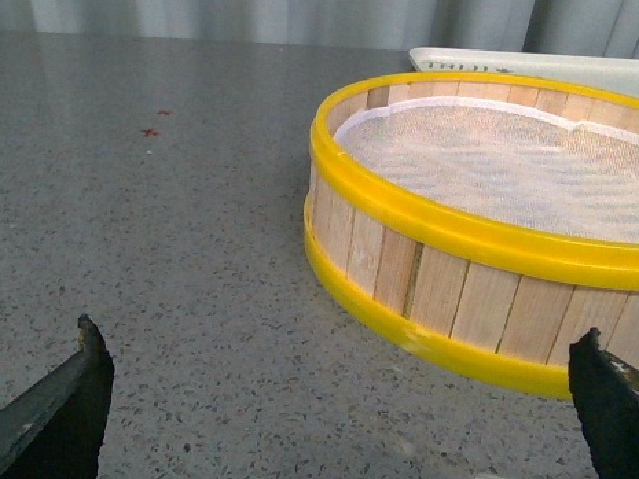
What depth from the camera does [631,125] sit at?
339 mm

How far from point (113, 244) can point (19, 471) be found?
22.2 cm

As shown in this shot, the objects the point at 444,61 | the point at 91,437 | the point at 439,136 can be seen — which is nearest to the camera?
the point at 91,437

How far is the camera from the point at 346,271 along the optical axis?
0.786 ft

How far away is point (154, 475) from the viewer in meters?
0.17

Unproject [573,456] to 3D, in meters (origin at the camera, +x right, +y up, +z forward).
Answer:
(0.086, -0.074, 0.190)

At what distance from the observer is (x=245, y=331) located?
23.0 cm

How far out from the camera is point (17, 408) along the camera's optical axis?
75 millimetres

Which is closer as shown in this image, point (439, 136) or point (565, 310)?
point (565, 310)

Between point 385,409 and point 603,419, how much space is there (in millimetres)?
115

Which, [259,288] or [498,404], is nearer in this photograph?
[498,404]

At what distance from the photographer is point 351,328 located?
0.24 m

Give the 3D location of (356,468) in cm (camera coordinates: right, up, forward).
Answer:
(1.2, -7.4, 17.7)

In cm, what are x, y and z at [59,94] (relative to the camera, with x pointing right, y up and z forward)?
(-23.4, 13.1, 48.0)

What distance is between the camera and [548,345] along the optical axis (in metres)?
0.20

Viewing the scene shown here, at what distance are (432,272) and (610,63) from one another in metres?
0.62

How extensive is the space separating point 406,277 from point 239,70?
43.9cm

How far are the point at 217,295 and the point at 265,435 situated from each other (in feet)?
0.27

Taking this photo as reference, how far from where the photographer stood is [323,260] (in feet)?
0.84

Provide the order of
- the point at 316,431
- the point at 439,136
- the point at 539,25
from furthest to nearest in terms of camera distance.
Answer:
the point at 539,25, the point at 439,136, the point at 316,431

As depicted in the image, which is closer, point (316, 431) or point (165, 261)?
point (316, 431)

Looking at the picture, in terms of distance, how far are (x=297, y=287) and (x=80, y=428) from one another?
17.7 cm

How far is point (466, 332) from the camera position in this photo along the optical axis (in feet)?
0.68
